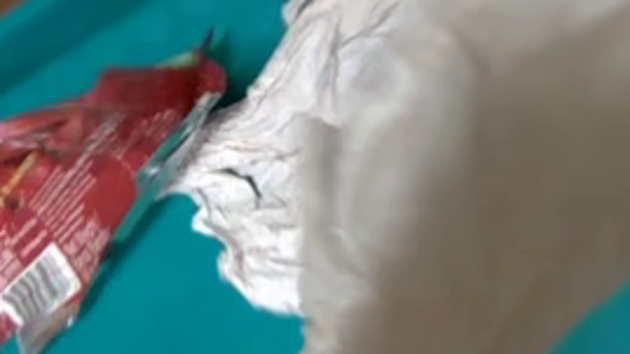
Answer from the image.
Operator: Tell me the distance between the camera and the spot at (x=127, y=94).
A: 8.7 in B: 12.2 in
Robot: A
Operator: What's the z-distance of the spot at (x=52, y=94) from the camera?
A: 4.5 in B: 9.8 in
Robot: B
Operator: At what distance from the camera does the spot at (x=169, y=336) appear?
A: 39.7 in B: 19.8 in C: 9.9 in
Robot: C
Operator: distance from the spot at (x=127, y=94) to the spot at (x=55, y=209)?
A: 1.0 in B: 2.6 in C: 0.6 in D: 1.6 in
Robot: D
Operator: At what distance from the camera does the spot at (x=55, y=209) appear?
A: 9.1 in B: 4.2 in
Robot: A
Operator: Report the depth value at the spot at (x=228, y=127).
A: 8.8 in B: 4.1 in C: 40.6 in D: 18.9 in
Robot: A
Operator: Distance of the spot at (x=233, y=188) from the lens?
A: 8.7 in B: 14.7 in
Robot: A
